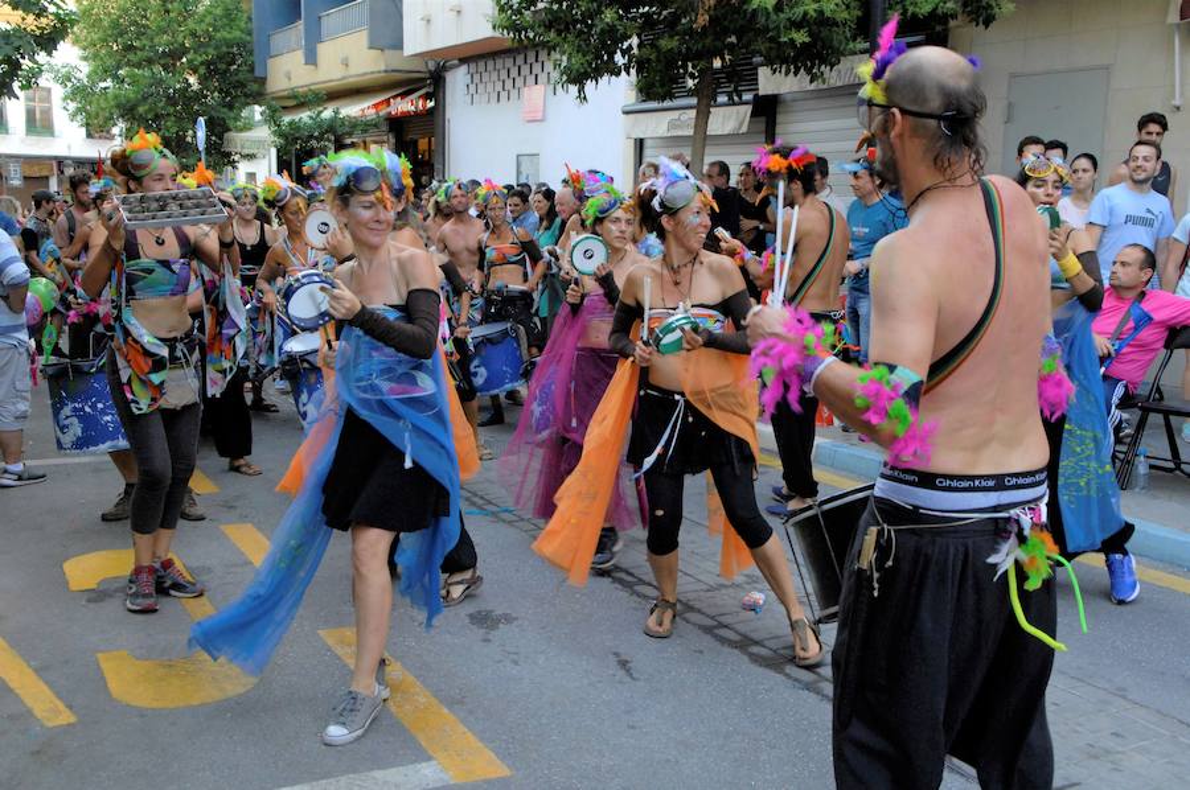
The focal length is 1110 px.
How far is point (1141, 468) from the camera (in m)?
6.691
